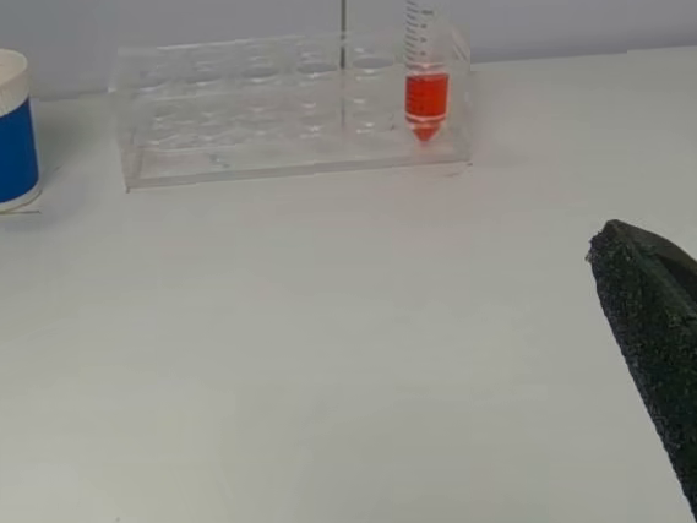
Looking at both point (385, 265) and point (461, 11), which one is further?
point (461, 11)

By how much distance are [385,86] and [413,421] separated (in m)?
0.300

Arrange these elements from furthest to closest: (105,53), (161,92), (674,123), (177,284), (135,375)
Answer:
(105,53) > (674,123) > (161,92) > (177,284) > (135,375)

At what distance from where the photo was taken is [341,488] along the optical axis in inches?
12.97

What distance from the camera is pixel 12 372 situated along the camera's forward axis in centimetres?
38.2

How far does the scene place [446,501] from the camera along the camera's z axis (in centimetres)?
32.6

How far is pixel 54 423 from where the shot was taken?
0.354 meters

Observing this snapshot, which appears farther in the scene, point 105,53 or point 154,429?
point 105,53

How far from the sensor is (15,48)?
656mm

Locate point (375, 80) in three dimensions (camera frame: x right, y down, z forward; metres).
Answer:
(0.018, -0.135, 0.601)

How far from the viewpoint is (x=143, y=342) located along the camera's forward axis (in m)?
0.402

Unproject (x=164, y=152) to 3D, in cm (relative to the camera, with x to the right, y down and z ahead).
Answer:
(-12.6, -7.4, 52.9)

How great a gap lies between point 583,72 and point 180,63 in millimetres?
334

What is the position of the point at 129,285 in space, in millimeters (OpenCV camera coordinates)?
(-126, 14, 440)

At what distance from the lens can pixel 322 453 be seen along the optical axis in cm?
34.4

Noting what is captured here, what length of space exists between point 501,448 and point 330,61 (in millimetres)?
441

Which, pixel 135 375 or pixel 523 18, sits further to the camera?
pixel 523 18

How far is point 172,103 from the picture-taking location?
1.737 ft

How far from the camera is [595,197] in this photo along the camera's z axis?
0.513m

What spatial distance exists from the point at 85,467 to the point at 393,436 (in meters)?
0.137

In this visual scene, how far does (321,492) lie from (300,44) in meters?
0.457

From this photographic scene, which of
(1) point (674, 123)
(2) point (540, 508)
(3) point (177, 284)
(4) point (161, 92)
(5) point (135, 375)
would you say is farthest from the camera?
(1) point (674, 123)

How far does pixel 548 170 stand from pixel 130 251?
0.905ft
